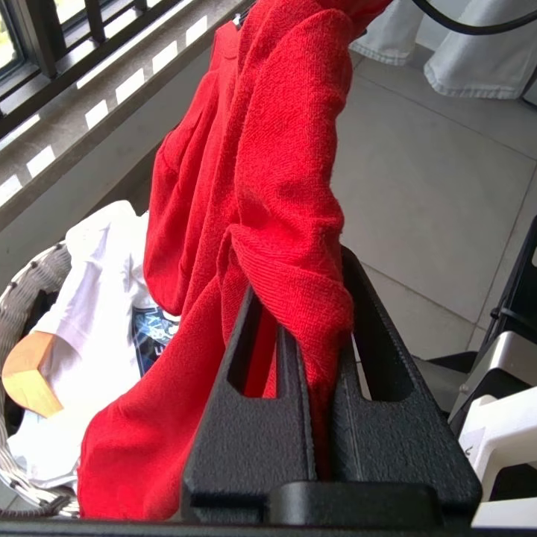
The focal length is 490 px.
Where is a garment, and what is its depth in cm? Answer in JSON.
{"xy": [91, 366], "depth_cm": 64.0}
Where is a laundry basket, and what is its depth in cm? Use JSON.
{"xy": [41, 277], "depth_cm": 69.6}
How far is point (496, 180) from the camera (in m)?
1.343
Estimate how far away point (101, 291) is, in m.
0.671
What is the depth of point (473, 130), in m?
1.430
